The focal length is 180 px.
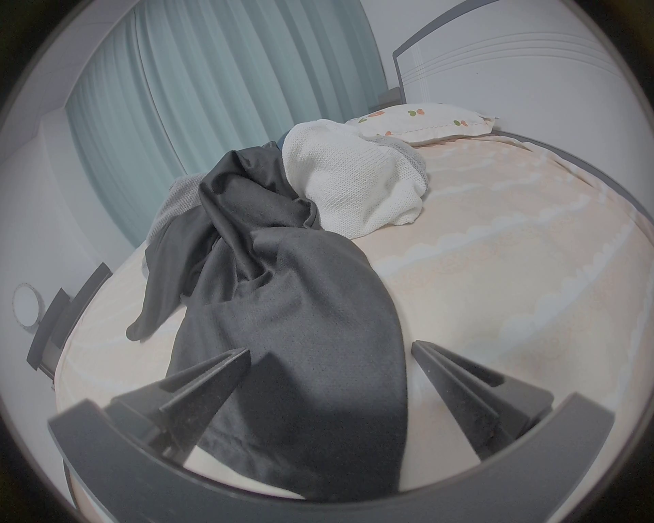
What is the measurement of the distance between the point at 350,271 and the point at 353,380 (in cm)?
6.3

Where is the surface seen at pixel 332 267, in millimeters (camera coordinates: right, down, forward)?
(4, 4, 113)

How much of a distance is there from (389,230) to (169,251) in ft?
0.81

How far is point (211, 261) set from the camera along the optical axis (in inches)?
6.29

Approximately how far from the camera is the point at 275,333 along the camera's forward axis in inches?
3.88

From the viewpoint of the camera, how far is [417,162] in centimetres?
17.0

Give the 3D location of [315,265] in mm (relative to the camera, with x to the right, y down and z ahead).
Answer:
(-7, 3, 114)

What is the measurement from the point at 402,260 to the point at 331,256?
5.3cm

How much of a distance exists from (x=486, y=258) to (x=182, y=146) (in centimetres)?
183.8

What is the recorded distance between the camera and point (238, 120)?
972 millimetres

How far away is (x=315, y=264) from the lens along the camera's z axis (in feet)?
0.38

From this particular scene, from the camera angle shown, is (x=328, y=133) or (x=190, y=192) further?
(x=190, y=192)

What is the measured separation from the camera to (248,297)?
129mm

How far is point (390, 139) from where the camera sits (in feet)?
0.62

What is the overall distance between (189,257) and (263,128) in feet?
4.33

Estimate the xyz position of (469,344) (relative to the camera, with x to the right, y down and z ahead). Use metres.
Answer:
(0.072, 0.041, 0.068)

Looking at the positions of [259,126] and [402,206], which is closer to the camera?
[402,206]

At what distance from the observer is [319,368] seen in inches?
3.09

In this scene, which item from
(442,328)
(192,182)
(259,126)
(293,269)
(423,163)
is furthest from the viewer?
(259,126)

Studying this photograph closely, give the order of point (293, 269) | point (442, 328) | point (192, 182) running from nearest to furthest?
point (442, 328), point (293, 269), point (192, 182)

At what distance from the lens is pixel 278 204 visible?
17.5 centimetres

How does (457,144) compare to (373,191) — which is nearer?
(373,191)

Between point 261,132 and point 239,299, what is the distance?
1.39 m
